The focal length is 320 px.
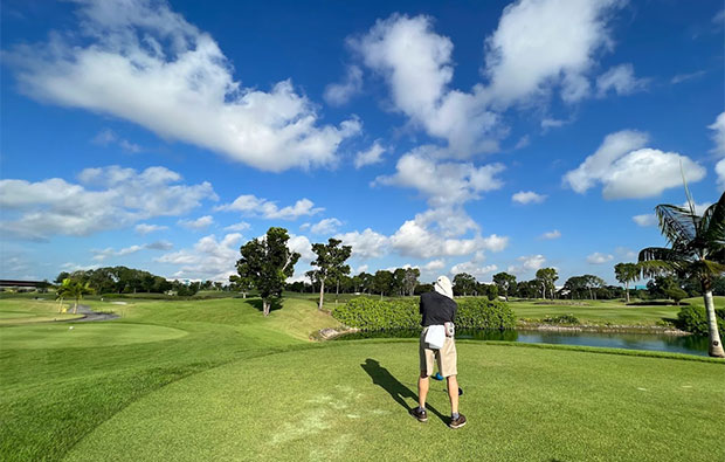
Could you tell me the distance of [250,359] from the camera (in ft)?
28.0

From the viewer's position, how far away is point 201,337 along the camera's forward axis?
15.0 m

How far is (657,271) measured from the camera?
13.2 metres

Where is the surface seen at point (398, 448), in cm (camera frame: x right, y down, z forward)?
(40, 242, 362)

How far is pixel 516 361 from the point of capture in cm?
842

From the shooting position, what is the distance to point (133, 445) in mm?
3672

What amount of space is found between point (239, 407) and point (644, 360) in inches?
409

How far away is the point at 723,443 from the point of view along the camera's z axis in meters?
3.72

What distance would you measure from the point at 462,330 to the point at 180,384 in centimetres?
3965

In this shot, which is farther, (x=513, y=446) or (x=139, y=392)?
(x=139, y=392)

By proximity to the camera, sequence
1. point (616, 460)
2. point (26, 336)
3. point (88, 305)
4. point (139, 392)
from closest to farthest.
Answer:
point (616, 460) → point (139, 392) → point (26, 336) → point (88, 305)

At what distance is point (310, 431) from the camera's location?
4074 mm

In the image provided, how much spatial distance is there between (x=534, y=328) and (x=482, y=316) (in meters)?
6.42

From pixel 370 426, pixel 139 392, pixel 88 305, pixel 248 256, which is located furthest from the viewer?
pixel 88 305

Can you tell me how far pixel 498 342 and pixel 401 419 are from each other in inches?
355

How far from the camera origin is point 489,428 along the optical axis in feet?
13.4

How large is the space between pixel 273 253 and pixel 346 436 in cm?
3248

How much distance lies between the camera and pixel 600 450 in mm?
3531

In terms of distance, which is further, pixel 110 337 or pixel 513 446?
pixel 110 337

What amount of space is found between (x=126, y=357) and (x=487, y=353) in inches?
436

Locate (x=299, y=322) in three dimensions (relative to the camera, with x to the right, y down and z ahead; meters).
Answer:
(-6.69, 9.75, 34.72)

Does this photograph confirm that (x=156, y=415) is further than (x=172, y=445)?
Yes

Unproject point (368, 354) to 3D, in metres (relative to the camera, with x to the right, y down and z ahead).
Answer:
(0.18, 3.54, 9.27)
